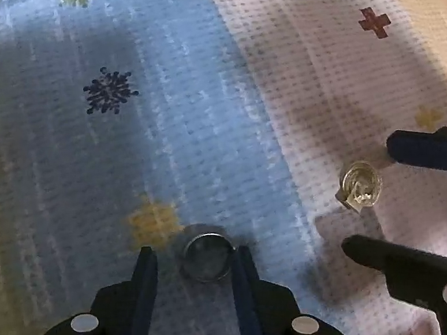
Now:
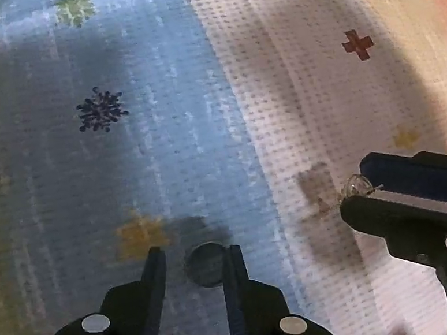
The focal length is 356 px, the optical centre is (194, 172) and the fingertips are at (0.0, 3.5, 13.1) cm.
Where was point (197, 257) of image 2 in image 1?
[214, 244]
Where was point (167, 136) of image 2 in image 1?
[180, 116]
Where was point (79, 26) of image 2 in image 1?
[85, 6]
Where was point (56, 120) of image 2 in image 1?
[62, 102]
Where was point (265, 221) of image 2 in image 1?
[286, 204]
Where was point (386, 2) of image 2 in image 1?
out of view
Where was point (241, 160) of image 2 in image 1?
[260, 140]
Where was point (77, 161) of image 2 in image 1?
[84, 145]
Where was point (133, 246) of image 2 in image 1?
[145, 234]
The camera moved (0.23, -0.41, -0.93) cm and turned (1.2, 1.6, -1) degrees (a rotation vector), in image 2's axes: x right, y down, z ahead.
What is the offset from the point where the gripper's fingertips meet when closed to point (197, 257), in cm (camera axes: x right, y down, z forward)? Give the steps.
Same point in image 1: (214, 244)
Lens distortion: small
Without the rotation = (214, 244) rotated by (-1.2, -1.6, 1) degrees = (203, 252)
Disparity in x = 203 - 197 = 6 px, too small to triangulate
Depth by eye ~ 14.0 cm
Right of the camera = (x - centre x) * depth / focal length = (197 - 194) * 14.0 / 356 = 0.1 cm
Down from the camera = (y - centre y) * depth / focal length = (257 - 172) * 14.0 / 356 = 3.3 cm
From the fingertips = (right, down, depth) - fingertips = (0.1, 3.3, 14.0) - (0.0, 3.5, 13.1) = (0.1, -0.2, 0.9) cm
Between the fingers? maybe
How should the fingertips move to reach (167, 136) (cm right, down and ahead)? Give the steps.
Same point in image 1: (180, 116)
Lens distortion: small
Without the rotation = (180, 116) rotated by (-1.2, -1.6, 1) degrees = (171, 123)
Disparity in y = 123 - 136 = -13 px
Pixels from centre = 123 - 172 = -49 px
Depth = (focal length * move down - pixels from centre * move ahead) / disparity = (356 * (-0.41) - (-49) * (-0.93)) / (-13) = (-145.96 - 45.57) / (-13) = -191.53 / (-13) = 14.7 cm
Right of the camera = (x - centre x) * depth / focal length = (167 - 194) * 14.7 / 356 = -1.1 cm
Down from the camera = (y - centre y) * depth / focal length = (136 - 172) * 14.7 / 356 = -1.5 cm
From the fingertips = (right, down, depth) - fingertips = (-1.1, -1.5, 14.7) - (0.0, 3.5, 13.1) = (-1.1, -5.0, 1.6) cm
Between the fingers? no
